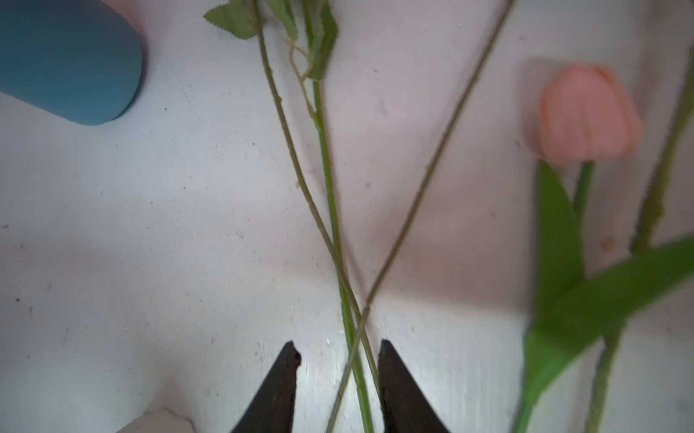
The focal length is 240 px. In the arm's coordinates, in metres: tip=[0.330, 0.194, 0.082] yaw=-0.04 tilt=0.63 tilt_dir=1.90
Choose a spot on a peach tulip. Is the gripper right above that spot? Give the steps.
Peach tulip: pixel (589, 112)
Going straight down, the gripper lands at: (362, 310)
Gap right in the picture ≈ 0.112 m
Gap up in the picture ≈ 0.099 m
Picture right, in the arm's axes = (cos(yaw), sin(yaw)) = (cos(-0.04), sin(-0.04)) = (0.999, -0.040)
Picture up, in the arm's axes = (-sin(yaw), cos(yaw)) = (0.040, 0.999)
Move = gap right × picture right + gap up × picture up = 0.112 × (0.999, -0.040) + 0.099 × (0.040, 0.999) = (0.116, 0.094) m
Target = tip + move = (0.330, 0.194) + (0.116, 0.094) = (0.446, 0.288) m
Distance to move = √(0.116² + 0.094²) = 0.149 m
Lined up (within 0.02 m)? 0.149 ≥ 0.02, so no
